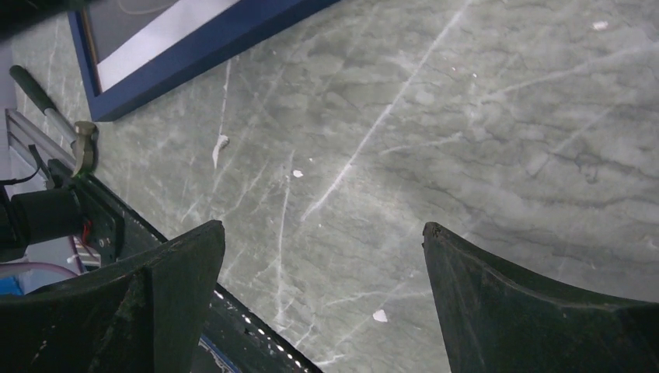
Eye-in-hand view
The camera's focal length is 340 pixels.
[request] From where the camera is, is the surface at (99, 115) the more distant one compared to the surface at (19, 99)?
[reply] No
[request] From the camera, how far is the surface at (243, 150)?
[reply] Around 25.7 centimeters
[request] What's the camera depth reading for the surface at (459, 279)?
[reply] Around 10.5 centimeters
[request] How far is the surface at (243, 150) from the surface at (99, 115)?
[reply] Around 20.0 centimeters
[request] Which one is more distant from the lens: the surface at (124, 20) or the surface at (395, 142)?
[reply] The surface at (124, 20)
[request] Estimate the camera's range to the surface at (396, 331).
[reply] Around 20.6 centimeters
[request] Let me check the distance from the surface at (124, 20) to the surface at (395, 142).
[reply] Around 28.8 centimeters
